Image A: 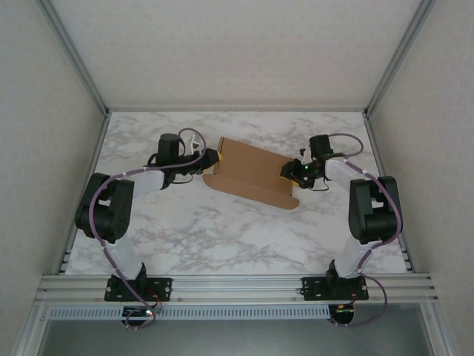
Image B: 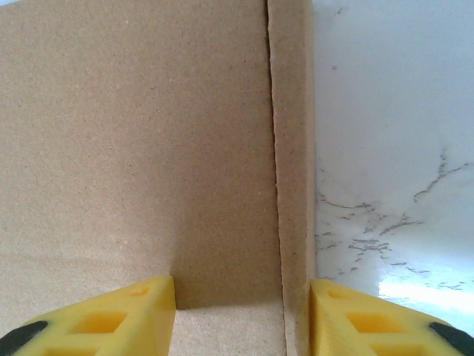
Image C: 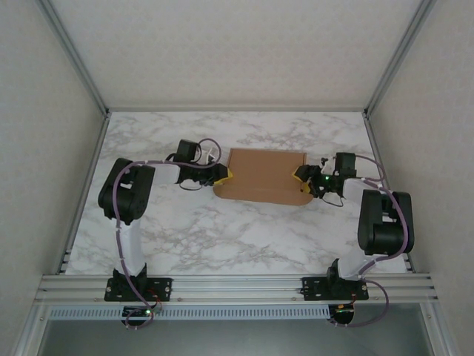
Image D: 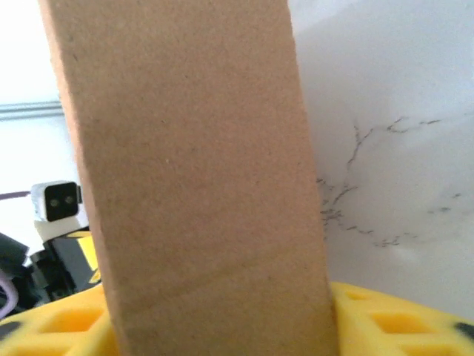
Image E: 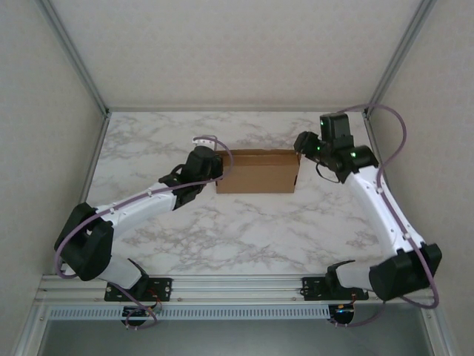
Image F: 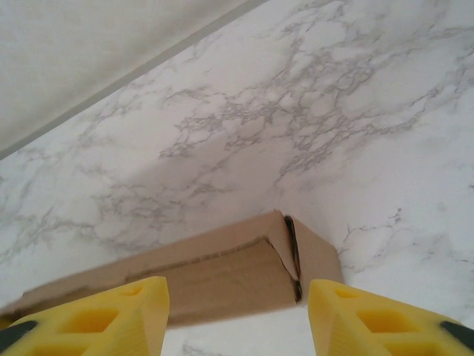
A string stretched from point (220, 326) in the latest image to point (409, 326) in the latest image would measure thirty-three centimetres.
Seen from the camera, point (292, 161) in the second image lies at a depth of nine centimetres.
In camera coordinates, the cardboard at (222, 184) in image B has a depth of ten centimetres.
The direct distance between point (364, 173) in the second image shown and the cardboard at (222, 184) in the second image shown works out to five centimetres.
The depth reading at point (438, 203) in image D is nine centimetres.
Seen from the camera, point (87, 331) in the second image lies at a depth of seven centimetres.
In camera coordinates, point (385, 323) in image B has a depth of seven centimetres.
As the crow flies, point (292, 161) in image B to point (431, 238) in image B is six centimetres.
